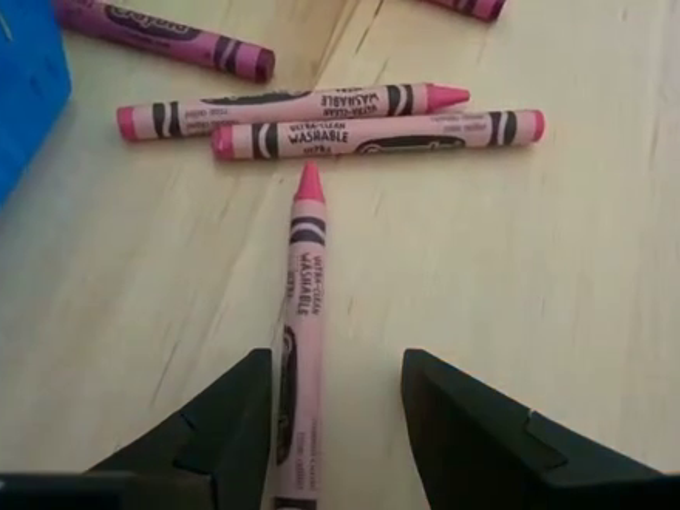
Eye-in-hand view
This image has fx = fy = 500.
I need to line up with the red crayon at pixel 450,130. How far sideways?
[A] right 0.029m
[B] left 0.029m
A
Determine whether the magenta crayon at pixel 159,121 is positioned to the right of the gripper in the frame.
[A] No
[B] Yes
A
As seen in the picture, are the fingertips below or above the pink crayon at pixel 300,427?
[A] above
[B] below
A
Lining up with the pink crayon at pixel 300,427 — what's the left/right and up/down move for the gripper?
left 0.009m; down 0.008m
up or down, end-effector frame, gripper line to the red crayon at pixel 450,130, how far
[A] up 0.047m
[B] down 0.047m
A
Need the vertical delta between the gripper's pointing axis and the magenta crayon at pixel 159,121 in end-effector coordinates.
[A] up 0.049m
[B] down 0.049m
A
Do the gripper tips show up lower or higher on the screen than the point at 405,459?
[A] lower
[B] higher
B
